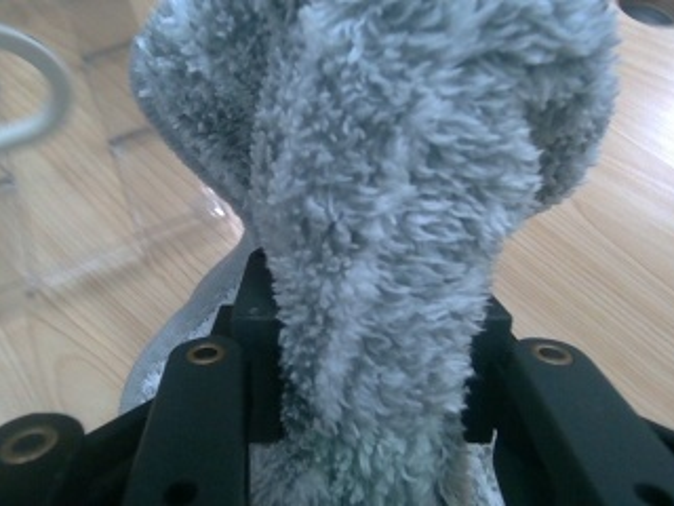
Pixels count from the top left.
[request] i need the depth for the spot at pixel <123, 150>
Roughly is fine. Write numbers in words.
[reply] two hundred fifty-five millimetres
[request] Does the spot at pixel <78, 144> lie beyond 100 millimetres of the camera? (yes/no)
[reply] yes
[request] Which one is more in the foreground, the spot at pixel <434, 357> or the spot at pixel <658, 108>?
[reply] the spot at pixel <434, 357>
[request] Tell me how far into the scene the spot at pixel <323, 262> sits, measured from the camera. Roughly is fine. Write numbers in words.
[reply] seventy millimetres
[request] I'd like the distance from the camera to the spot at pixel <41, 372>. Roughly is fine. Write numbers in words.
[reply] one hundred ninety-seven millimetres
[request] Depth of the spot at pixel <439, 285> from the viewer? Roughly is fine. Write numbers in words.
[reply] sixty-eight millimetres
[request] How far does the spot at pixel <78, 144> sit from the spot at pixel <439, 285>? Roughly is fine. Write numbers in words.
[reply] two hundred sixty millimetres
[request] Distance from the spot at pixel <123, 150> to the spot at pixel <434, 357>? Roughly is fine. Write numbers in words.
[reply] two hundred forty-two millimetres
